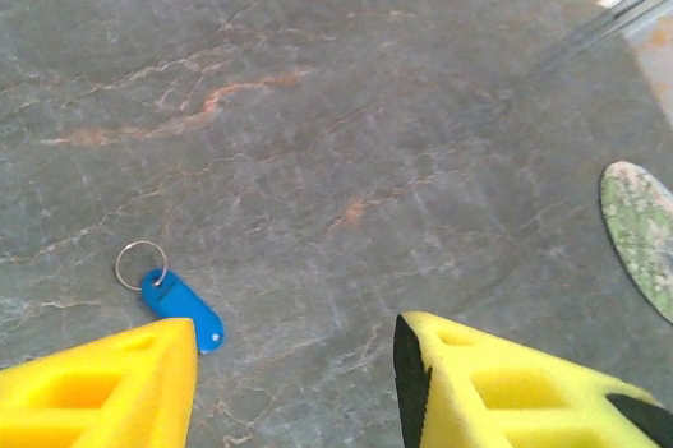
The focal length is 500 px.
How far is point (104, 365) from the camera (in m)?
0.072
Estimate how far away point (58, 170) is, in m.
0.244
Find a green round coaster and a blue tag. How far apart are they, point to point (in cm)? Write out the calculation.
Green round coaster: at (657, 239), depth ≈ 50.2 cm
Blue tag: at (171, 299), depth ≈ 23.7 cm
Offset in the image plane ≈ 42.8 cm
Depth offset = 50.2 - 23.7 = 26.5 cm
Distance = sqrt(offset in the image plane^2 + depth offset^2) = sqrt(42.8^2 + 26.5^2) = 50.3 cm
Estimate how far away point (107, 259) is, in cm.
23.7
